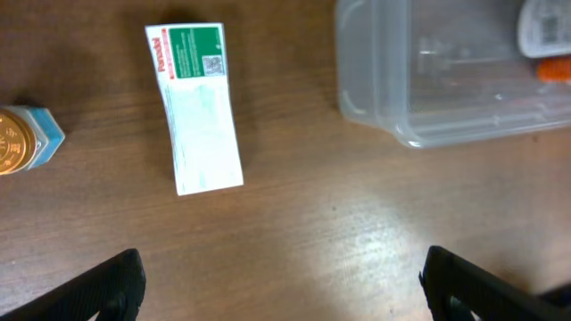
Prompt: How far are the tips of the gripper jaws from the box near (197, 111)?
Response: 14.6 cm

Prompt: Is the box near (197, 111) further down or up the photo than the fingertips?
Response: up

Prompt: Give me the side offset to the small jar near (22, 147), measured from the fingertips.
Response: left: 15.1 cm

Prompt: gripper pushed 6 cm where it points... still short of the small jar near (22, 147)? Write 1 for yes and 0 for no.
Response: 1

